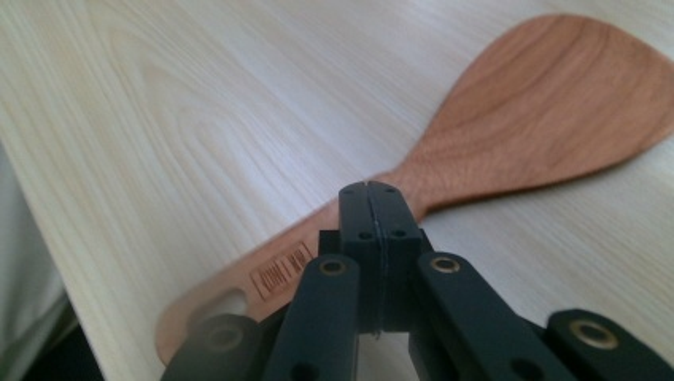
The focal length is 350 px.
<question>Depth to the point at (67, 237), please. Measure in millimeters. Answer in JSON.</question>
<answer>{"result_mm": 135}</answer>
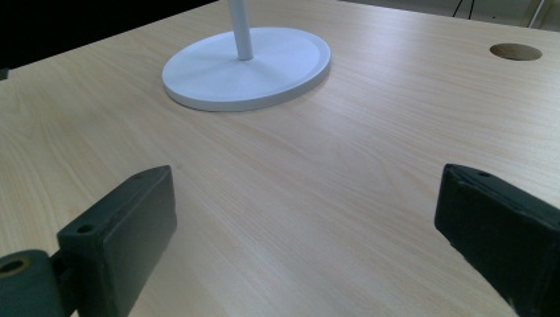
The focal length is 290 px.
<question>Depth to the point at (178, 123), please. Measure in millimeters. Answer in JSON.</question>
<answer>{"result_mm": 282}</answer>
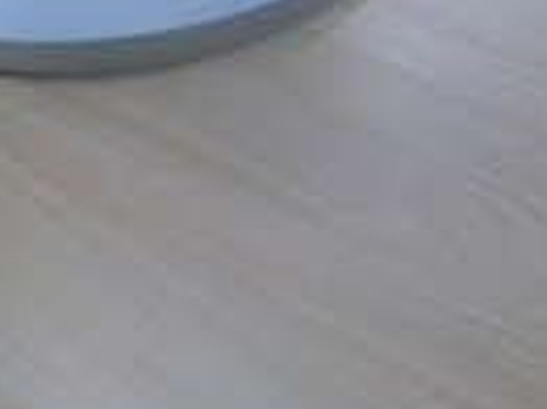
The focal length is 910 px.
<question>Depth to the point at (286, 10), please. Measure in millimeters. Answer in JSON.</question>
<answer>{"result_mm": 292}</answer>
